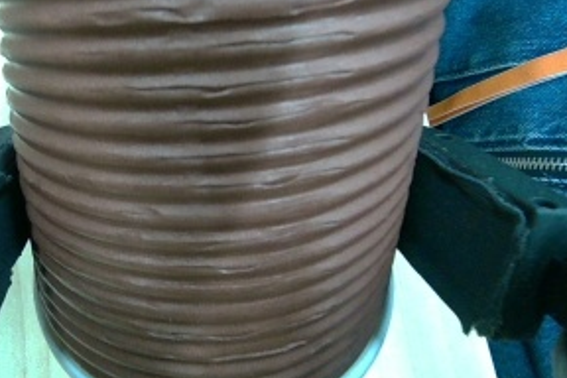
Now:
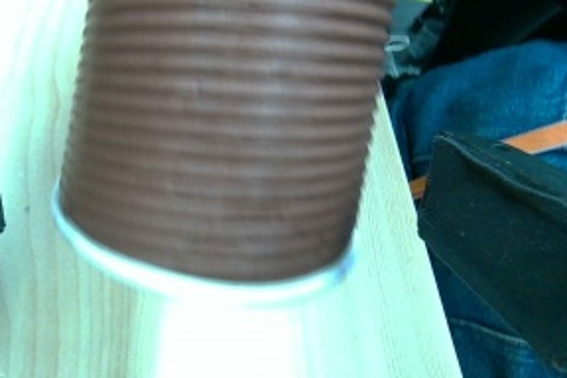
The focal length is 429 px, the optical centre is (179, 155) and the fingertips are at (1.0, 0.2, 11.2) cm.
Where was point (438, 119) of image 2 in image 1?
[462, 32]
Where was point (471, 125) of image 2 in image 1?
[502, 38]
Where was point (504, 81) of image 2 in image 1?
out of view
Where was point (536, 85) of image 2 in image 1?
out of view
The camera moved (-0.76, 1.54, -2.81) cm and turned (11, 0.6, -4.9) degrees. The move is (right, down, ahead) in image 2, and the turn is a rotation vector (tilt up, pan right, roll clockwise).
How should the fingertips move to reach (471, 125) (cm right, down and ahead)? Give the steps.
In image 1: (502, 38)
Lens distortion: small
With the camera's turn undone = (502, 38) rotated by (-11, -0.6, 4.9) degrees = (492, 150)
Parallax in y = 150 − 125 = 25 px
Pixels from centre = 150 − 155 = -5 px
Depth = (focal length × move down − pixels from centre × move ahead) ÷ parallax = (429 × 1.54 − (-5) × (-2.81)) ÷ 25 = (660.66 − 14.05) ÷ 25 = 646.61 ÷ 25 = 25.9 cm
Right of the camera ≈ 17.8 cm
Down from the camera ≈ -1.9 cm
From the fingertips = (right, down, depth) − fingertips = (17.8, -1.9, 25.9) − (1.0, 0.2, 11.2) = (16.8, -2.1, 14.7) cm
If I closed now, would that point be between the fingertips? no
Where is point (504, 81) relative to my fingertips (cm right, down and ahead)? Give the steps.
In image 1: out of view, so can't triangulate
Depth ≈ 26.8 cm
Right of the camera ≈ 20.6 cm
Down from the camera ≈ -4.7 cm
From the fingertips = (right, down, depth) − fingertips = (20.6, -4.7, 26.8) − (1.0, 0.2, 11.2) = (19.6, -4.9, 15.6) cm
If I closed now, would that point be between the fingertips? no
